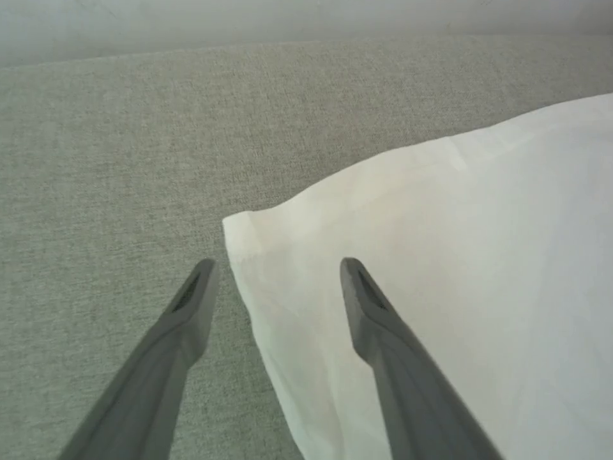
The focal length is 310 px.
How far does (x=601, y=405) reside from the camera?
0.138m

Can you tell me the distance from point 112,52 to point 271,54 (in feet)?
0.621

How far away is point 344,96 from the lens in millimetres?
182

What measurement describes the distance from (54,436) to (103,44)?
0.989ft

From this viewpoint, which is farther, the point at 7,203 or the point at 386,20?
the point at 386,20

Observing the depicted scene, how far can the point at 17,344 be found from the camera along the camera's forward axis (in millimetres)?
119

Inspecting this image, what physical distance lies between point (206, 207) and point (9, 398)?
109 mm

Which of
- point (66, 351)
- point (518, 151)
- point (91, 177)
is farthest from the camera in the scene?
point (518, 151)

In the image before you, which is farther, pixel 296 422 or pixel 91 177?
pixel 91 177

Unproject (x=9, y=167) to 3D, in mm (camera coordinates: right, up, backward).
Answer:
(-146, 31, -142)

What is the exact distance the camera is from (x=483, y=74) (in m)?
0.205

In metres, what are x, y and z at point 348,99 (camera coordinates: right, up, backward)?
(0.025, 0.076, -0.182)

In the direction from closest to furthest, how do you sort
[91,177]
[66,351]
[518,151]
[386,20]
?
1. [66,351]
2. [91,177]
3. [518,151]
4. [386,20]

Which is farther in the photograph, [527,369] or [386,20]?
[386,20]

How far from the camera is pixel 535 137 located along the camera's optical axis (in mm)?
181

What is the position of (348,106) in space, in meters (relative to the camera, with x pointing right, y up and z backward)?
(0.024, 0.071, -0.179)

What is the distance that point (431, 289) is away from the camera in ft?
0.463

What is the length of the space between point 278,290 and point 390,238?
5.7 centimetres

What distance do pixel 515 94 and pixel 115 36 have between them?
319mm

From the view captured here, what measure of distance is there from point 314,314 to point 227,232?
0.169ft

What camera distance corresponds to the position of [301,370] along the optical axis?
12.9 cm

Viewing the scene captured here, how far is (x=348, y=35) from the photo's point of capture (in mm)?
298

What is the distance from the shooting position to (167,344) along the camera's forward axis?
7.0 centimetres
